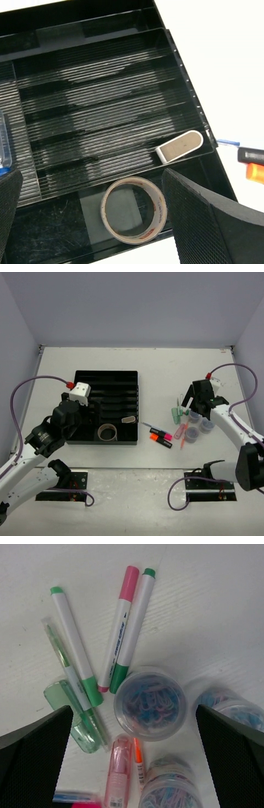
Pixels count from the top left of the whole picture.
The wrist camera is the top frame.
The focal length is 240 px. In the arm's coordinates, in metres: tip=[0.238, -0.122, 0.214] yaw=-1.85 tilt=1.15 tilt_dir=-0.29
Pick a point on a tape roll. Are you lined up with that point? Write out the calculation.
Tape roll: at (161, 217)
Spot straight below the gripper: (89, 205)
Error right in the image ≈ 0.093 m
Error up in the image ≈ -0.017 m
Image right, in the arm's axes = (cos(yaw), sin(yaw)) = (cos(-1.85), sin(-1.85)) = (-0.276, -0.961)
Image up, in the arm's axes = (-sin(yaw), cos(yaw)) = (0.961, -0.276)
Move = error right × image right + error up × image up = 0.093 × (-0.276, -0.961) + (-0.017) × (0.961, -0.276) = (-0.042, -0.085) m
Target = tip + move = (0.238, -0.122) + (-0.042, -0.085) = (0.196, -0.207) m
Distance to move = √((-0.042)² + (-0.085)²) = 0.095 m
Lined up (within 0.02 m)? 0.095 ≥ 0.02, so no
